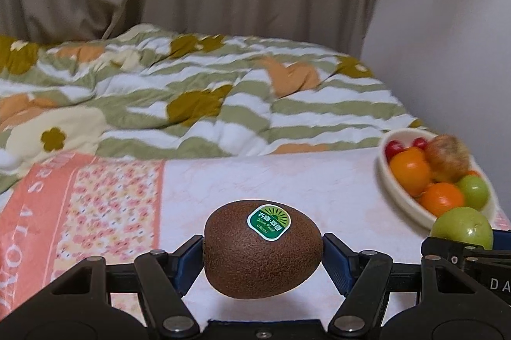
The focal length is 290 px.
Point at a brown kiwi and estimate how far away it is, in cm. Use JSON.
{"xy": [248, 262], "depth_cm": 12.4}
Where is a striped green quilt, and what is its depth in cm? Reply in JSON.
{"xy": [151, 92], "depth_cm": 73.8}
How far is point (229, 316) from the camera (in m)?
0.22
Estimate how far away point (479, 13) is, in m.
0.64
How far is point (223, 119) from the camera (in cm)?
63.1
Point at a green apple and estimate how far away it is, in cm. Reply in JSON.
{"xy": [464, 225], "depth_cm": 16.7}
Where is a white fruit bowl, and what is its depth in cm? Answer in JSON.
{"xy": [405, 136], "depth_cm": 39.8}
